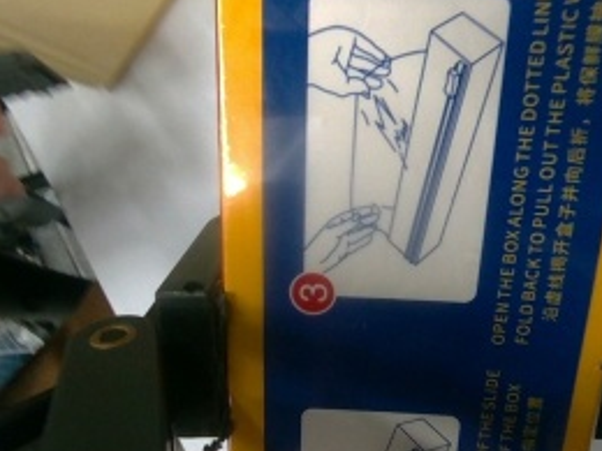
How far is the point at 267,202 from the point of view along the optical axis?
0.234ft

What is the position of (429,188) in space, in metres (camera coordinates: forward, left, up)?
(0.068, -0.018, 0.005)

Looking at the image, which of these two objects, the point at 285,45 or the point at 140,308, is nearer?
the point at 285,45

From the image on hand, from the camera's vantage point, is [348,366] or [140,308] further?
[140,308]

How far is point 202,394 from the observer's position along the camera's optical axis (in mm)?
76

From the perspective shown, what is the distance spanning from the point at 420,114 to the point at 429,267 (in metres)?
0.02

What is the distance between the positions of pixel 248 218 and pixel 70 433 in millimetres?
33

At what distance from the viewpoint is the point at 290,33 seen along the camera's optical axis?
6.5cm

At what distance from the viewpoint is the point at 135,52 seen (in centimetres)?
35.6

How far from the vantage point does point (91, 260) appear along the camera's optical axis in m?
0.36

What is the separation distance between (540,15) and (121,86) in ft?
1.17

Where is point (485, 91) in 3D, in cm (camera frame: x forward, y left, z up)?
(6.3, -2.4, 1.7)

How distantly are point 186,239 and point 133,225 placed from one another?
0.169ft

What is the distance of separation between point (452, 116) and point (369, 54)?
14 millimetres

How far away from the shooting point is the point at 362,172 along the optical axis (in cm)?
6.8

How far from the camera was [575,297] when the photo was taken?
69mm

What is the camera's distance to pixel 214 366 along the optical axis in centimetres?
7.5

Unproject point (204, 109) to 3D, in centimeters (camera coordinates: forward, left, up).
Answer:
(32.2, 6.0, 7.3)

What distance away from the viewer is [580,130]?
0.207ft

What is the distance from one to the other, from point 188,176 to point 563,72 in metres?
0.28

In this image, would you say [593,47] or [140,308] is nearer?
[593,47]
